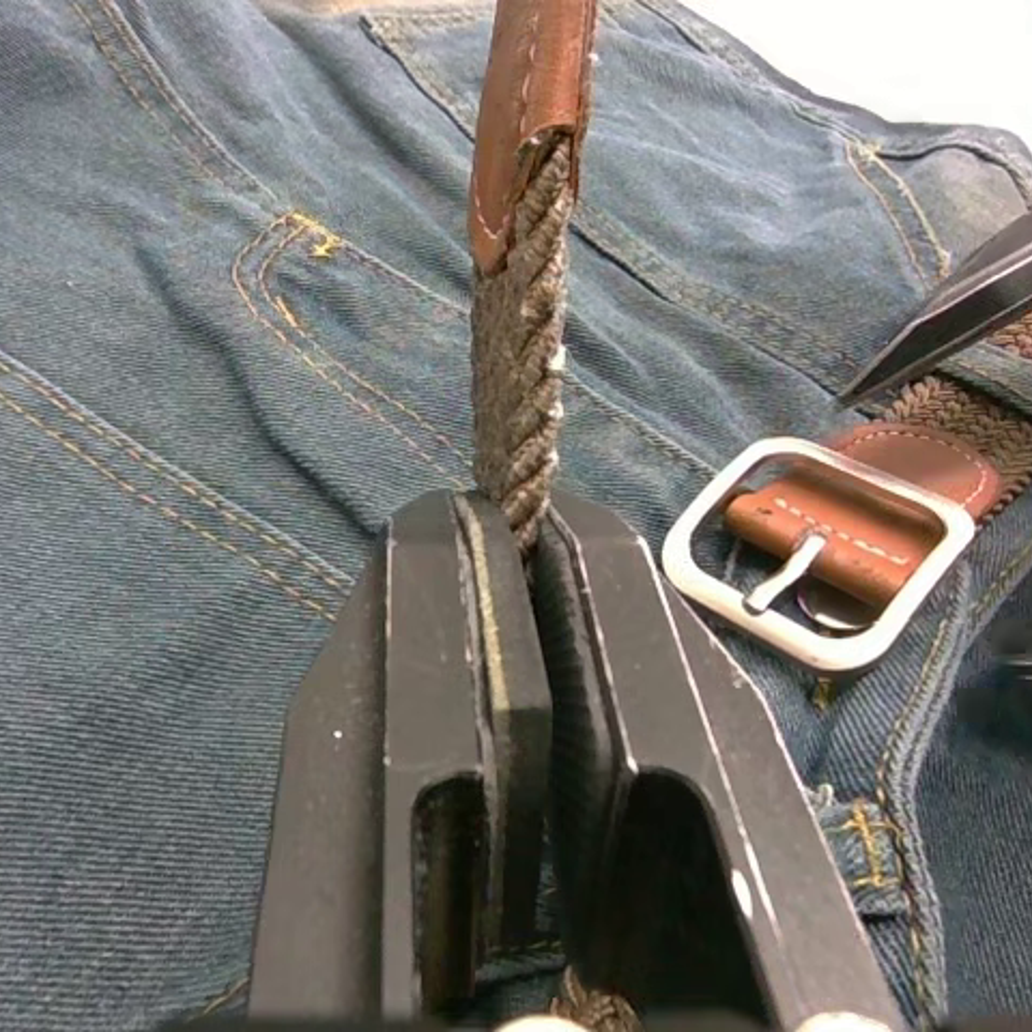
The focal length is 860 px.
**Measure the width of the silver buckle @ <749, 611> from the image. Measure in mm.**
43 mm

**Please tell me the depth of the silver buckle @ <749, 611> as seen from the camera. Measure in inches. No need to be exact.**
6 in

